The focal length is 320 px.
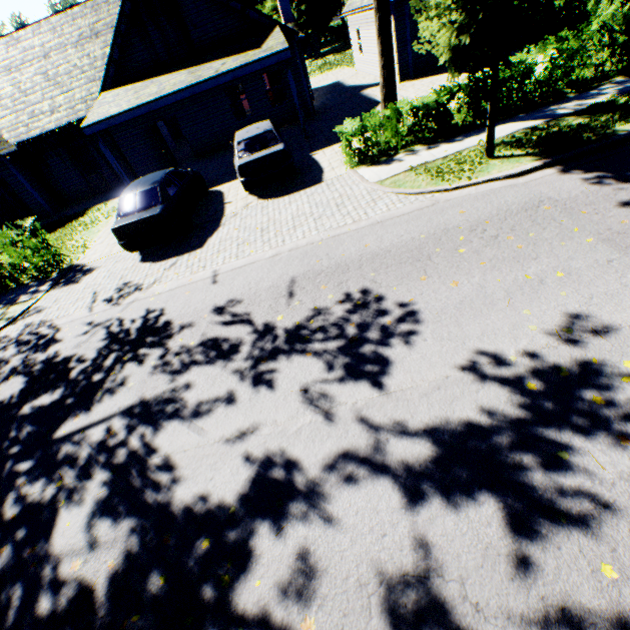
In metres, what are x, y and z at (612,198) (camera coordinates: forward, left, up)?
(5.70, -5.31, 2.07)

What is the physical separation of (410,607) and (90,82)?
23268 mm

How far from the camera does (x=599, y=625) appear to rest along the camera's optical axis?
2.38 meters

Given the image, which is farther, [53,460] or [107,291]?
[107,291]

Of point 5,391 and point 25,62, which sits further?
point 25,62

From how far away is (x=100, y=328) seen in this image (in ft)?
24.5

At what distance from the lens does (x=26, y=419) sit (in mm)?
5877

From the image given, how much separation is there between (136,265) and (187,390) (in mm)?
5795

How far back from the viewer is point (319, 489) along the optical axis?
3.60 meters

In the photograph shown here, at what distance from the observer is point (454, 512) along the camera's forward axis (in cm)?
310

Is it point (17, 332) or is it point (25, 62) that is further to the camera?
point (25, 62)

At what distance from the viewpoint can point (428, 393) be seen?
4.04 metres

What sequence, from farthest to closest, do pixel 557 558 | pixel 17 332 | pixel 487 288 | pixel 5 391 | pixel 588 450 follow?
pixel 17 332 > pixel 5 391 > pixel 487 288 > pixel 588 450 > pixel 557 558

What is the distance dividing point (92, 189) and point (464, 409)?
881 inches

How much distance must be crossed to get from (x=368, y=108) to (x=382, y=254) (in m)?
12.4

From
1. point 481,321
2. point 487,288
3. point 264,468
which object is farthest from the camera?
point 487,288

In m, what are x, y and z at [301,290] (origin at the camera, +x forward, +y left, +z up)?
(6.29, 0.25, 0.48)

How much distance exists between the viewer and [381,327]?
505 centimetres

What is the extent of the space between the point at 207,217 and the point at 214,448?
8.49 m

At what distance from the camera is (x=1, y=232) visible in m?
9.87

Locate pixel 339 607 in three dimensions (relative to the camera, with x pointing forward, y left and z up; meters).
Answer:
(2.85, -0.21, -2.58)

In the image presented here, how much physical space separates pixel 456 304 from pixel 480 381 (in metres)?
1.38

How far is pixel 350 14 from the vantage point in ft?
66.8
